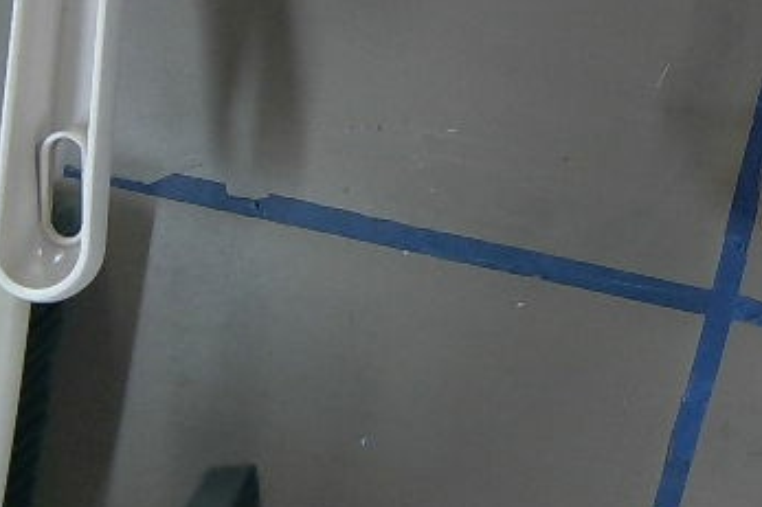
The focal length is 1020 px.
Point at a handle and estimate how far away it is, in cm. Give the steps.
Position in the image: (55, 117)
Endpoints: (8, 75), (110, 85)
Size in the image = √((110 − 8)² + (85 − 75)²) = 102 px
Real size ≈ 2.7 cm
Depth = focal length × real size / size in the image = 1020 × 2.7 / 102 = 27.0 cm
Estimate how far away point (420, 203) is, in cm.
37.8
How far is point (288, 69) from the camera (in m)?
0.37
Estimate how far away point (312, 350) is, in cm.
38.6
